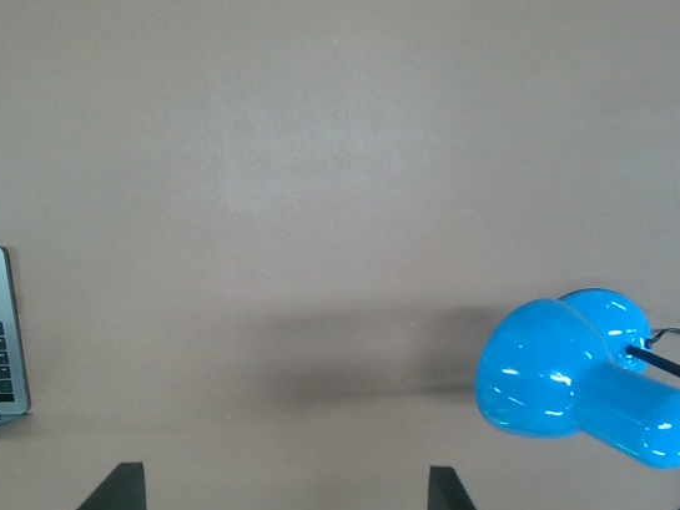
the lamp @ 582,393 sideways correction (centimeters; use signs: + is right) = 19
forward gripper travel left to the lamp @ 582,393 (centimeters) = 17
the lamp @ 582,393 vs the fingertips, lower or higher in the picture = higher
